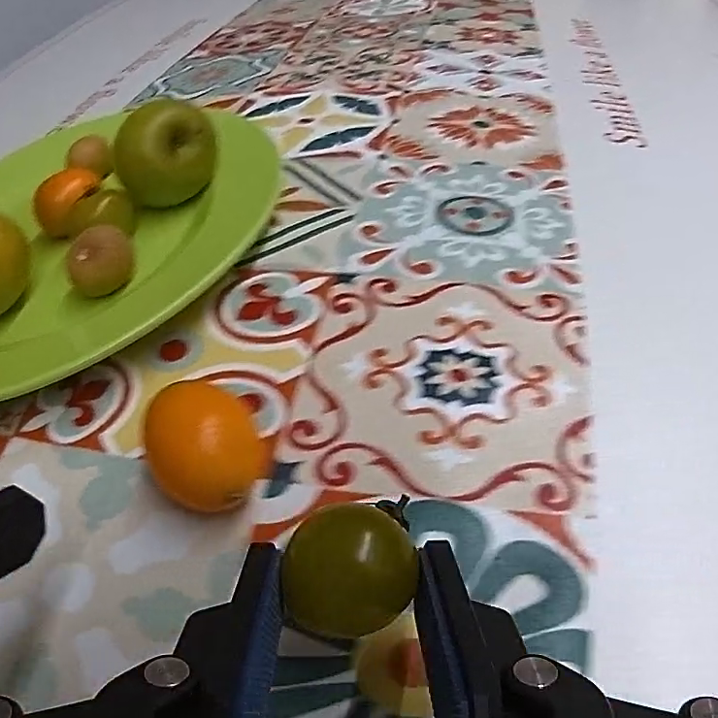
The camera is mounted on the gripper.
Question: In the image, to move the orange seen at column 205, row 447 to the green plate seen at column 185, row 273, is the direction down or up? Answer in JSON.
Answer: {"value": "up"}

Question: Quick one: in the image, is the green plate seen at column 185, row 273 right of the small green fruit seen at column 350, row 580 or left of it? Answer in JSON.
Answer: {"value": "left"}

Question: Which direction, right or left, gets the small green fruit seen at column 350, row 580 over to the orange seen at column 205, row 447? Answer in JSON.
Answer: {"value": "left"}

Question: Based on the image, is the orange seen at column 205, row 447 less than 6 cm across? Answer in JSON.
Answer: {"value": true}

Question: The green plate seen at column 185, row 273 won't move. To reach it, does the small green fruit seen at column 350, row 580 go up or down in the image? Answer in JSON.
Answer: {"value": "up"}

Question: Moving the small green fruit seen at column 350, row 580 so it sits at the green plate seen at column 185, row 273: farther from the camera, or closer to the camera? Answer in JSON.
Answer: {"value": "farther"}

